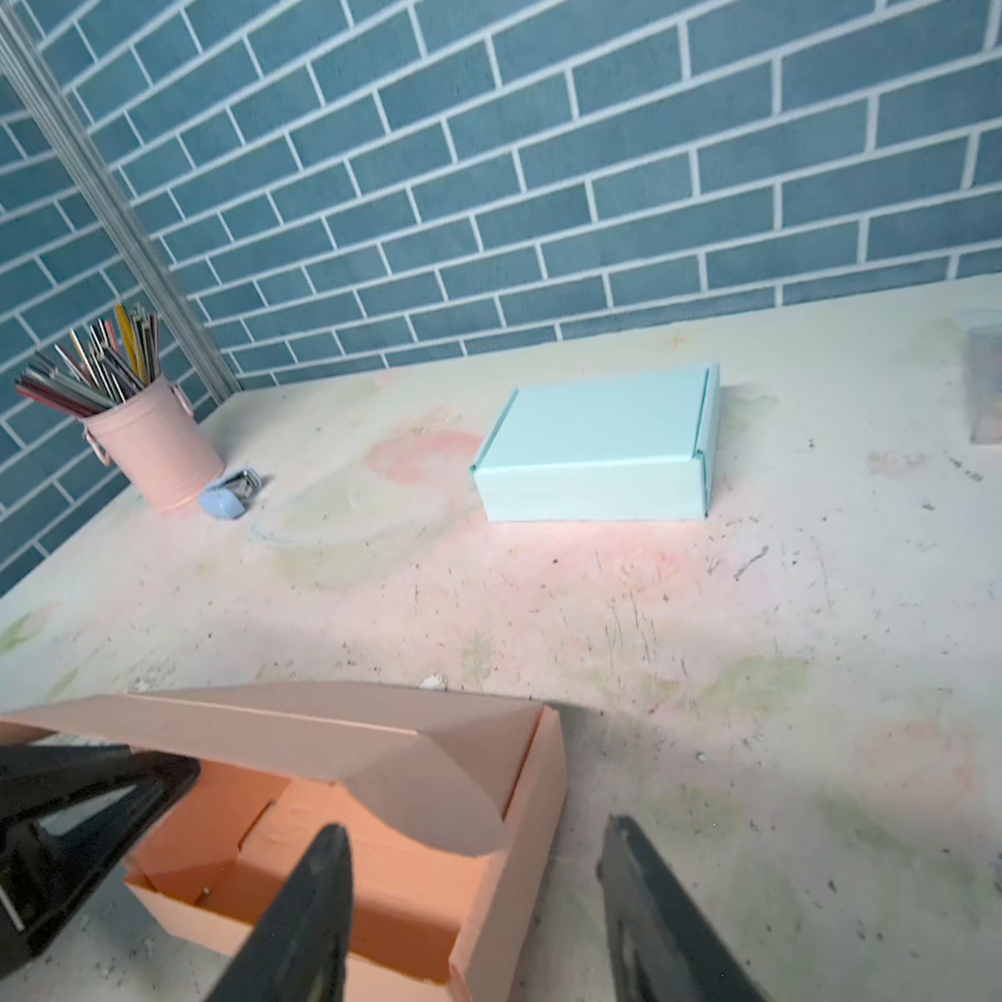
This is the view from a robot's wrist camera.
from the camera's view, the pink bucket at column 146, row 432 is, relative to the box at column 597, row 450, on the left.
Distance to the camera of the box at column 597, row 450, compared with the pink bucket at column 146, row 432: closer.
